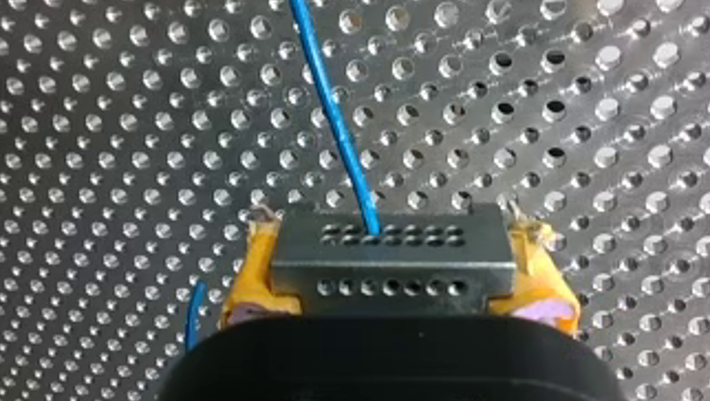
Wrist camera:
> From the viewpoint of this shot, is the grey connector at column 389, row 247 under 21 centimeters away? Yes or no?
Yes.
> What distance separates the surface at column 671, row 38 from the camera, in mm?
About 234 millimeters.
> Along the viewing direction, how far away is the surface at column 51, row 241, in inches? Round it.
About 15 inches.
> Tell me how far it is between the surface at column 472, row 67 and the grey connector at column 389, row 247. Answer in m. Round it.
About 0.16 meters.
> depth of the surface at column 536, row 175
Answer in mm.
About 272 millimeters.
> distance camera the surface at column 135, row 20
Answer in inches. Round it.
About 12 inches.
